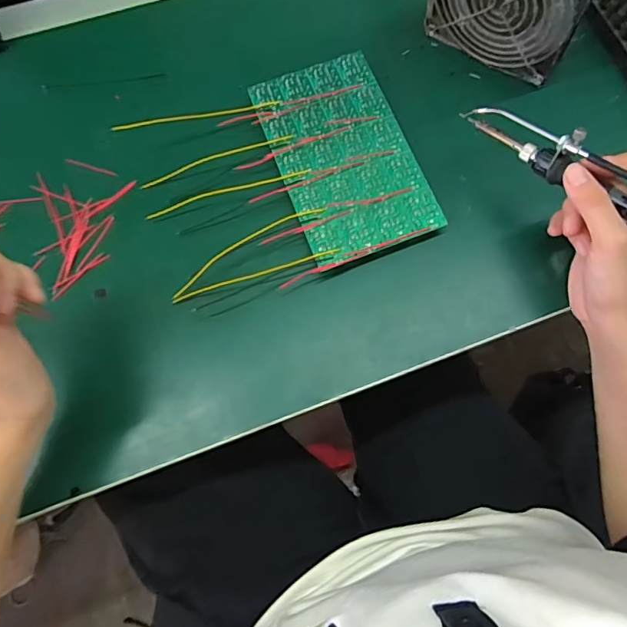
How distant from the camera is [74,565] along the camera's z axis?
3.465ft

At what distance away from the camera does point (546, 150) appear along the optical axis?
30.8 centimetres

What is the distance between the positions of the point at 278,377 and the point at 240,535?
162 millimetres

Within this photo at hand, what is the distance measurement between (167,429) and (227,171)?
0.194 meters

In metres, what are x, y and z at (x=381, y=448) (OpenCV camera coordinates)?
(0.077, 0.143, 0.545)

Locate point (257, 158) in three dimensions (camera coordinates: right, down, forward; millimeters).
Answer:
(-43, -124, 382)

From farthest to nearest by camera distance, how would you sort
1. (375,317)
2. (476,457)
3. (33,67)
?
(476,457) > (33,67) > (375,317)

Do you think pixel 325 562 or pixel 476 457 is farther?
pixel 476 457

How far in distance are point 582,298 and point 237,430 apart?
0.253m

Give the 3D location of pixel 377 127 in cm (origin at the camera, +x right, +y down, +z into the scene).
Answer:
(5.2, -15.2, 38.0)

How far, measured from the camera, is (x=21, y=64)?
0.440m

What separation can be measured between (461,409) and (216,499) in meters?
0.290

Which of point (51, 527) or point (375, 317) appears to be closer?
point (375, 317)

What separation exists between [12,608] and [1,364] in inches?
37.66

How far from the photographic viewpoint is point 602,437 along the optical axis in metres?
0.360

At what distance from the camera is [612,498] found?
0.365 metres

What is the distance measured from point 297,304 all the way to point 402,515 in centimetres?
25.9

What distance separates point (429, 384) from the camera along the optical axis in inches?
23.14

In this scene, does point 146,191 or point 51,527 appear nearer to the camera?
point 146,191

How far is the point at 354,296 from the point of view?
36.0 cm

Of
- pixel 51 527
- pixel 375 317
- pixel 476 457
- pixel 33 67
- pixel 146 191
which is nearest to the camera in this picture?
pixel 375 317

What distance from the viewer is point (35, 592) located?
1.021 m

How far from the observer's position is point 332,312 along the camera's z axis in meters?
0.358
